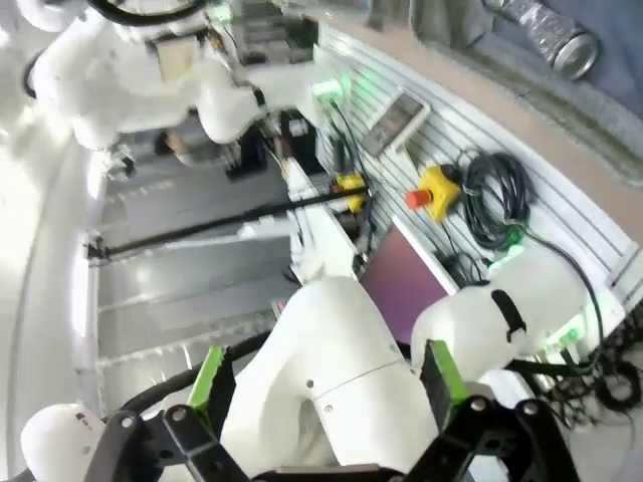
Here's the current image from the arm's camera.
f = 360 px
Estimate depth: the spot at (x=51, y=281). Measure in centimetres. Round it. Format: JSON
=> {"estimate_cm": 239}
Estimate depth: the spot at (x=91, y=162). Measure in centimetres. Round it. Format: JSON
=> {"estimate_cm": 388}
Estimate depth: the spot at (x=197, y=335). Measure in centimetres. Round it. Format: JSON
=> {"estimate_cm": 301}
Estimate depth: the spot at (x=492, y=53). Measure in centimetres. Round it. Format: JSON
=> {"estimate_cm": 31}
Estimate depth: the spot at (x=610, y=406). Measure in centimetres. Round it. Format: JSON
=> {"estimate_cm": 101}
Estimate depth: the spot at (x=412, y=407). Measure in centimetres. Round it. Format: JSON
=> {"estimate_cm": 31}
